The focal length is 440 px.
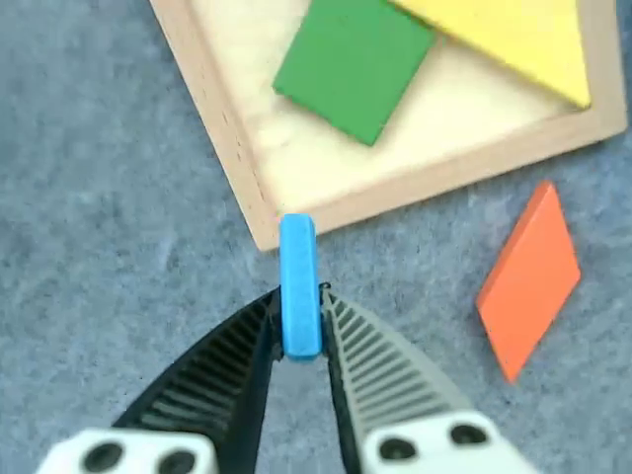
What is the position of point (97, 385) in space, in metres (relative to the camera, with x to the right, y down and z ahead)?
(-0.094, 0.064, 0.193)

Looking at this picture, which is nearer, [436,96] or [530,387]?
[436,96]

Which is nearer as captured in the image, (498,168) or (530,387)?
(498,168)

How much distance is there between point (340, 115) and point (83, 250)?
0.110m

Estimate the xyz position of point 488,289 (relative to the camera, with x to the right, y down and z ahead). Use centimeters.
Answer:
(6.1, 1.8, 15.7)

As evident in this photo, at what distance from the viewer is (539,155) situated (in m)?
0.137

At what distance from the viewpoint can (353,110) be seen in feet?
0.443

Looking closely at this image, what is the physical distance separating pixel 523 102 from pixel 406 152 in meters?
0.038

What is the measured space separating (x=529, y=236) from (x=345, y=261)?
6.3 cm

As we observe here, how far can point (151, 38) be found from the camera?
140 mm

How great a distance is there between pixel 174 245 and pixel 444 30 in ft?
0.379

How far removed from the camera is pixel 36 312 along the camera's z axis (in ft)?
0.595

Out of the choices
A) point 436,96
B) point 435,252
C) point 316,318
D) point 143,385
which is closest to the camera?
point 316,318

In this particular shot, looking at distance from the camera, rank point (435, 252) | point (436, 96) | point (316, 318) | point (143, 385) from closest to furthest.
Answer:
point (316, 318)
point (436, 96)
point (435, 252)
point (143, 385)

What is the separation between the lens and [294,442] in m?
0.196

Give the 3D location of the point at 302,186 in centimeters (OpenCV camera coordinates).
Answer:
(-0.4, -1.8, 15.2)

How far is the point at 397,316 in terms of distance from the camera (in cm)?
17.1

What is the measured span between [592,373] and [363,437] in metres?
0.140

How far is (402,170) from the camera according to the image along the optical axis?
14.6 cm

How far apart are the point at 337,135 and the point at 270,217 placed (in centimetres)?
3.5

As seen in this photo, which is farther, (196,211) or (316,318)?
(196,211)

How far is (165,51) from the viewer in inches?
5.56

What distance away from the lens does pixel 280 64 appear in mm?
132
